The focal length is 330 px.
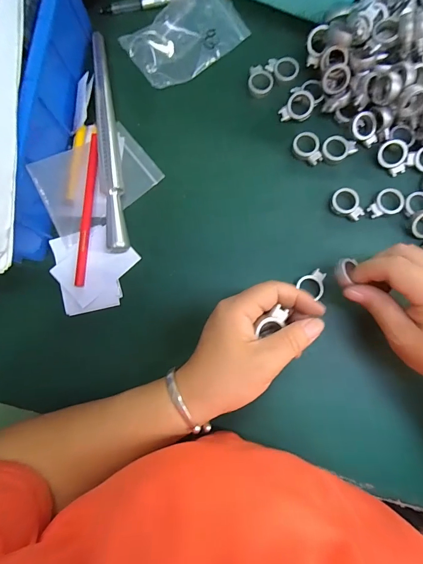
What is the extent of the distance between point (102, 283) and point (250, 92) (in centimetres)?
25.0

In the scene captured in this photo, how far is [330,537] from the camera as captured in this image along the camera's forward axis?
18.3 centimetres

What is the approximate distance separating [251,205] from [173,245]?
8.9 cm

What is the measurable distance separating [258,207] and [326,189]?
0.226 ft

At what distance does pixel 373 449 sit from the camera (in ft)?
0.989

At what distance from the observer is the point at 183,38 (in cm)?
33.9

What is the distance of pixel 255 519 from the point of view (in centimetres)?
17.7

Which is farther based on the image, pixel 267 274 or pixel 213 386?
pixel 267 274

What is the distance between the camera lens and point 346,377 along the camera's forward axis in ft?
1.035

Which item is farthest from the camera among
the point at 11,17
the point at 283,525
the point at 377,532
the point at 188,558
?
the point at 11,17

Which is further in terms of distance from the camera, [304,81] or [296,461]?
[304,81]

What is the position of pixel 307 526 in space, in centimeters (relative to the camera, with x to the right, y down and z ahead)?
(5.4, 13.8, 18.5)

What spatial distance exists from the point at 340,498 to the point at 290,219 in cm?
24.0

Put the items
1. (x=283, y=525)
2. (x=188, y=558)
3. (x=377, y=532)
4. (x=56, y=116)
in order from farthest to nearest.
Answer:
(x=56, y=116) > (x=377, y=532) > (x=283, y=525) > (x=188, y=558)

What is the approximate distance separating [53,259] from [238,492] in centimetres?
26.3

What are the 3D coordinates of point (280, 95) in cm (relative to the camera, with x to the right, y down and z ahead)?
(7.2, -19.4, 34.1)

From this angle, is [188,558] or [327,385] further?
[327,385]

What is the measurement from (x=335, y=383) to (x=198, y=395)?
0.159 m

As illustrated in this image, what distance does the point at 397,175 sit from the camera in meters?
0.329

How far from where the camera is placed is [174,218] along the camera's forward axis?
0.335 m

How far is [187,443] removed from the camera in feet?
0.778

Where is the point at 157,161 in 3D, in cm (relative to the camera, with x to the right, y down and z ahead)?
(-5.6, -12.4, 34.0)

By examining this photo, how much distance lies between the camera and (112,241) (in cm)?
31.4
